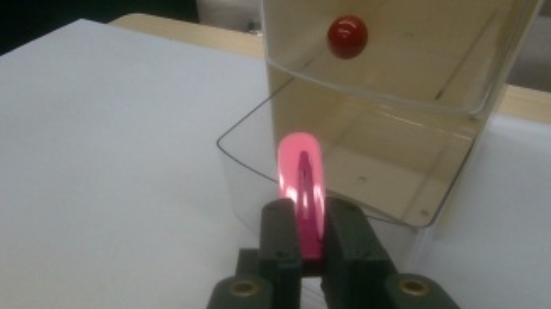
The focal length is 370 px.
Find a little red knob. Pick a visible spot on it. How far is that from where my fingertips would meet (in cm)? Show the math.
Where the fingertips would meet: at (304, 225), depth ~ 11.2 cm
Little red knob: at (346, 36), depth ~ 15.3 cm
Ahead = object depth - fingertip depth = 15.3 - 11.2 = 4.1 cm
Right of the fingertips ~ 2.1 cm
Down from the fingertips ~ -7.6 cm
Distance = sqrt(ahead**2 + right**2 + down**2) = sqrt(4.1**2 + 2.1**2 + (-7.6)**2) = 8.9 cm
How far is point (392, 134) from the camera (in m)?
0.298
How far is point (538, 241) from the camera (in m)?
0.243
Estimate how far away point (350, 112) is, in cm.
31.9
